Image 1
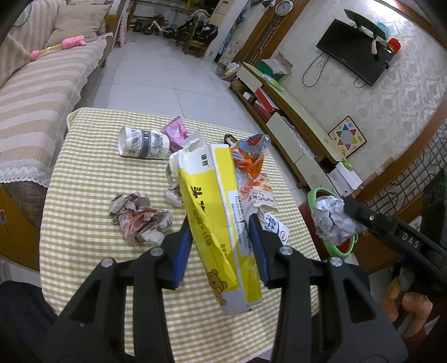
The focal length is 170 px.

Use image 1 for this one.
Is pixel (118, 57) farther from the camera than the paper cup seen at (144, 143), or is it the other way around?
pixel (118, 57)

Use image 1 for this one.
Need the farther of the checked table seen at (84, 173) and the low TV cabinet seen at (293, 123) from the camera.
the low TV cabinet

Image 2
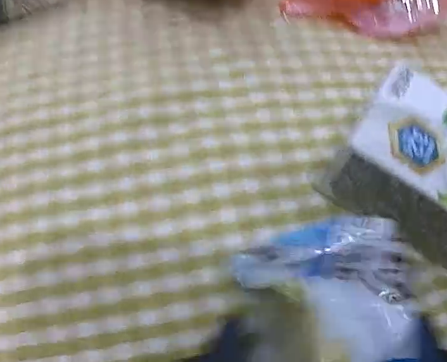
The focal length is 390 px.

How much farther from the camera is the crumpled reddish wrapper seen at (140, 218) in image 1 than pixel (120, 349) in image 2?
65 mm

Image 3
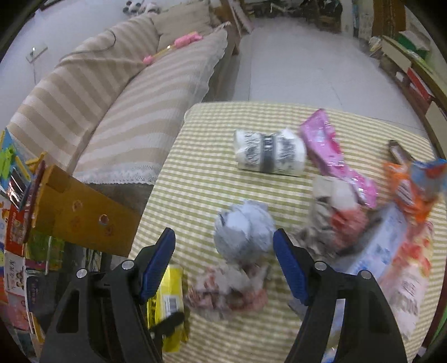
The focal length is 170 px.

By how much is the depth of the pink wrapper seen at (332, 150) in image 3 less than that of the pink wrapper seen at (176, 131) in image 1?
157 mm

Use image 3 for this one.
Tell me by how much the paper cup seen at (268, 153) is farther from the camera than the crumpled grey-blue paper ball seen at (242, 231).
about 48 mm

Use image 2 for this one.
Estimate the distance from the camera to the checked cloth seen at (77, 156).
about 149 mm

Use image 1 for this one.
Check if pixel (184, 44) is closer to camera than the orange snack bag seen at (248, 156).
nope

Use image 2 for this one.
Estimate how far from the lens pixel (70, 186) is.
about 144 mm

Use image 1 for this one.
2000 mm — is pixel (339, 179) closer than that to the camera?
yep

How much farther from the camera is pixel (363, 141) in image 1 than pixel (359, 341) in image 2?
1012 mm

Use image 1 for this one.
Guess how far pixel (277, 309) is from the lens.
about 222 mm

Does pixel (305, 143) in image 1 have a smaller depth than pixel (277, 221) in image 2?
nope

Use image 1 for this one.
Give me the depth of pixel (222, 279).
about 90 mm

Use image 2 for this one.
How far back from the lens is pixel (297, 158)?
about 154 mm

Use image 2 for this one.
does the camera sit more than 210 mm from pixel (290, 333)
nope

